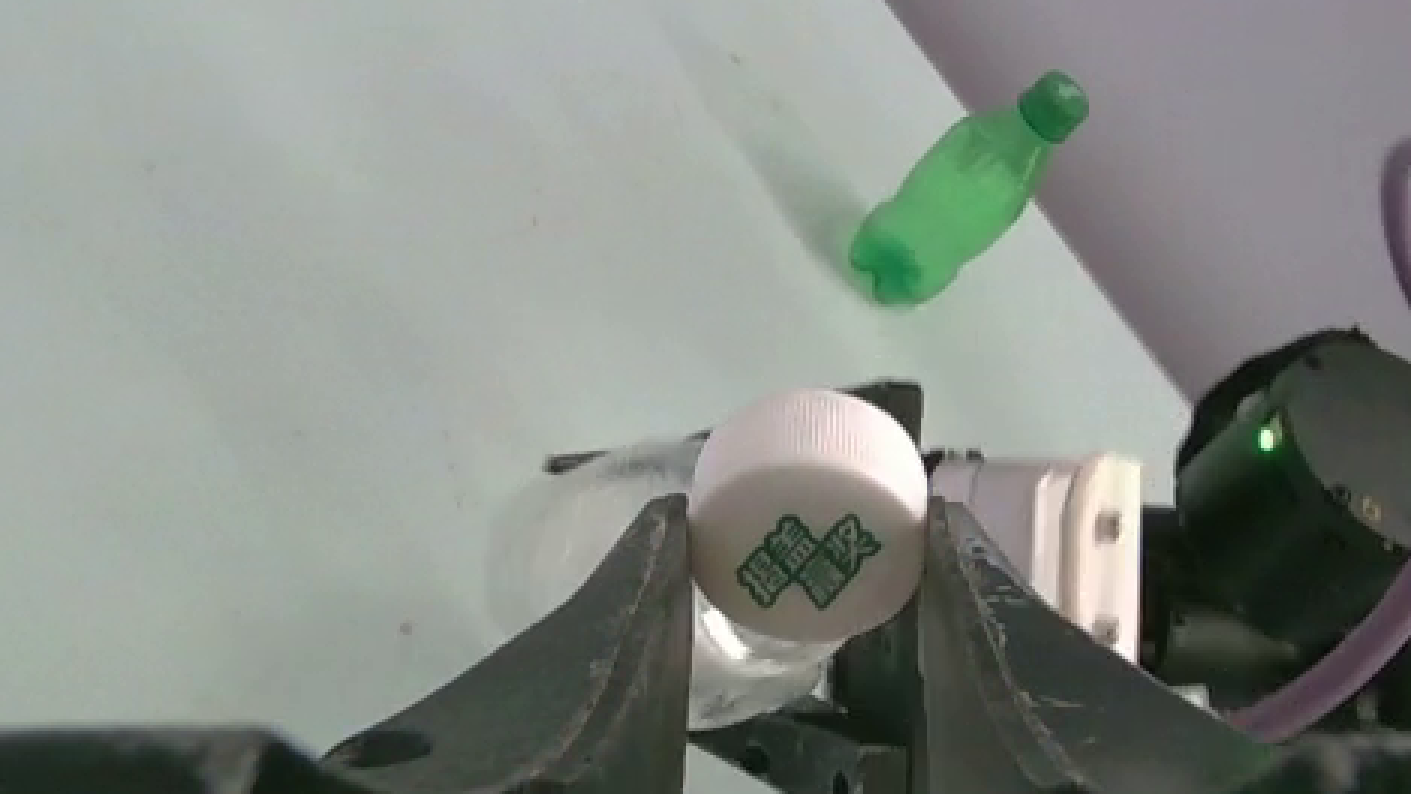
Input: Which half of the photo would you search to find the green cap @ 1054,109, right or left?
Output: right
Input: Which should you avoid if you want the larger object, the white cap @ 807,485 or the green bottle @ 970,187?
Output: the white cap
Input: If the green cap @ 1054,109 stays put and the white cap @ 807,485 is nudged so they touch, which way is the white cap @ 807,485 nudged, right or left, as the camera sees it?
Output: right
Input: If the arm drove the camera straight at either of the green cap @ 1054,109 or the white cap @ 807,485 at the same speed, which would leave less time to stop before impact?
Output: the white cap
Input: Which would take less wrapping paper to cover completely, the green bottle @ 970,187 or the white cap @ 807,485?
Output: the white cap
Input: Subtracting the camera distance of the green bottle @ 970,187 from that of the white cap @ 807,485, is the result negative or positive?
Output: negative
